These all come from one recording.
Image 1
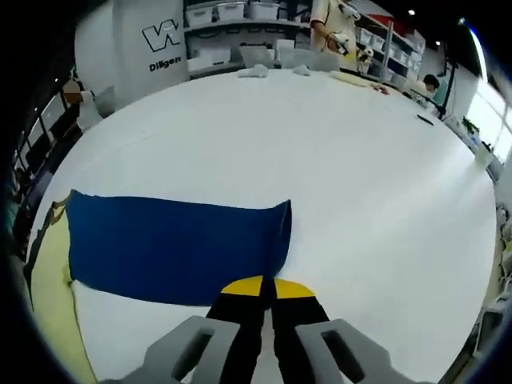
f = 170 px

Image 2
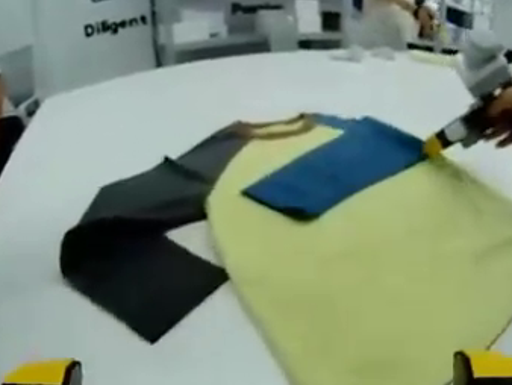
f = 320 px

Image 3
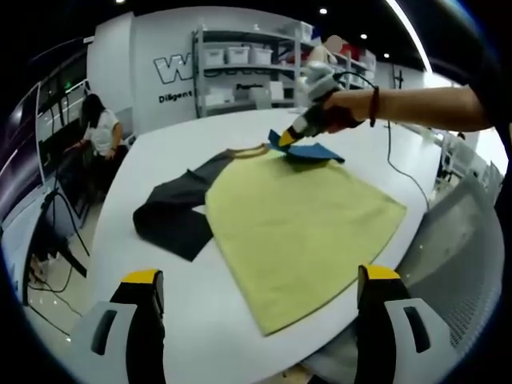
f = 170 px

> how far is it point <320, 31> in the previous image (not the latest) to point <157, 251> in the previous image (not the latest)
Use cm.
269.8
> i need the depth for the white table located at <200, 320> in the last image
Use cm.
14.2
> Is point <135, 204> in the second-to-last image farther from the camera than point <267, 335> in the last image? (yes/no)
Yes
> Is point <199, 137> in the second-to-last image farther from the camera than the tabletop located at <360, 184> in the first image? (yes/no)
Yes
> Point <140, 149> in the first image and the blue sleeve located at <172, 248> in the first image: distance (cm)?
24.2
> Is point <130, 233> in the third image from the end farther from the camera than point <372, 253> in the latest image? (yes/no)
No
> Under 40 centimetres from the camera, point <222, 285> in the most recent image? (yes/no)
Yes
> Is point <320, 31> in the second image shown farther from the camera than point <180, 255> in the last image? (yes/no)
Yes
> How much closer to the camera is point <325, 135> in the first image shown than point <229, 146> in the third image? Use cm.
29.3
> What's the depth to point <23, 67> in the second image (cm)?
150.0
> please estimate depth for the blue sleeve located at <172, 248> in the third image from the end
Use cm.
12.9
